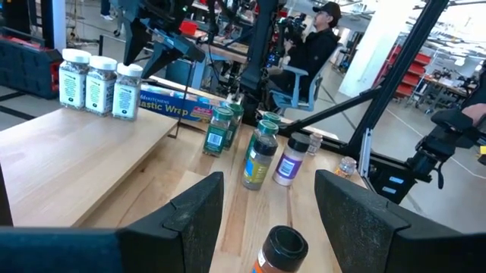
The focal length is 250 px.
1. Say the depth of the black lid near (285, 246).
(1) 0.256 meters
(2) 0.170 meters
1
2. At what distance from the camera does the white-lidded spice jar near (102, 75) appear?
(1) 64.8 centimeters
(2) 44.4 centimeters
2
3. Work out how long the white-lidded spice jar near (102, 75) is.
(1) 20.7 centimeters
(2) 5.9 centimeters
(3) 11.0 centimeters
3
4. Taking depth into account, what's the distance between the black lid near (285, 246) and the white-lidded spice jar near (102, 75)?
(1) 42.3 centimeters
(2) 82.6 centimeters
1
